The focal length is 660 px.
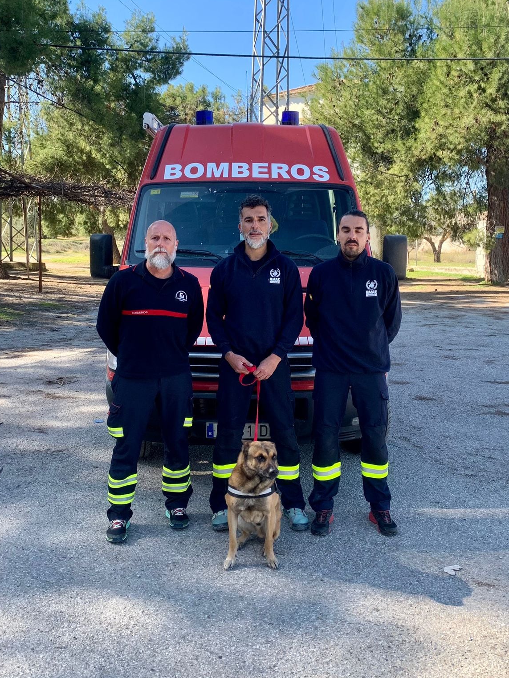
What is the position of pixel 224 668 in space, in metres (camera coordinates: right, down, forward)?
(-0.13, 1.36, 2.77)

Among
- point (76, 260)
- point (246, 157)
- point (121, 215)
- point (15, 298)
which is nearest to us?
point (246, 157)

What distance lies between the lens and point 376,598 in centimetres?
333

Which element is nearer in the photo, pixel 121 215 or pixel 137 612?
pixel 137 612

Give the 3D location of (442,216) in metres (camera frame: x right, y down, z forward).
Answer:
(7.16, -4.68, 25.13)

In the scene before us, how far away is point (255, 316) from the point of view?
397 cm

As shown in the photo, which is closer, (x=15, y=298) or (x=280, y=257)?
(x=280, y=257)

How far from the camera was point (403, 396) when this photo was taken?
7.82 meters

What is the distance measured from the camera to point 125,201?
18924mm

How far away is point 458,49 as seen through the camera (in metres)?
21.6

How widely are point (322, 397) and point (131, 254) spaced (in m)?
2.09

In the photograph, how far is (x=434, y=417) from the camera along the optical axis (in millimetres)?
6916

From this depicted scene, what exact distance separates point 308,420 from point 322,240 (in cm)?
173

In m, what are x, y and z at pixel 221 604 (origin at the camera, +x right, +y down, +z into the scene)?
(-0.16, 1.30, 3.27)

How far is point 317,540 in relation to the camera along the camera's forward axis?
403cm

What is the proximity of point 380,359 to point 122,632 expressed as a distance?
2.09 metres

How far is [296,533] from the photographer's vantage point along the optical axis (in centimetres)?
415

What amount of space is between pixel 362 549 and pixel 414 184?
73.0ft

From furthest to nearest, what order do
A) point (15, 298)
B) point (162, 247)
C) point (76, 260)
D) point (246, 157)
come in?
point (76, 260) > point (15, 298) > point (246, 157) > point (162, 247)

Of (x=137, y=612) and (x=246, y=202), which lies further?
(x=246, y=202)

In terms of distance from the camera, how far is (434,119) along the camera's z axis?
22504 mm

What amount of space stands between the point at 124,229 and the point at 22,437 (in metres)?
29.4

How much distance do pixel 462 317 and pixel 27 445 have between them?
13351mm
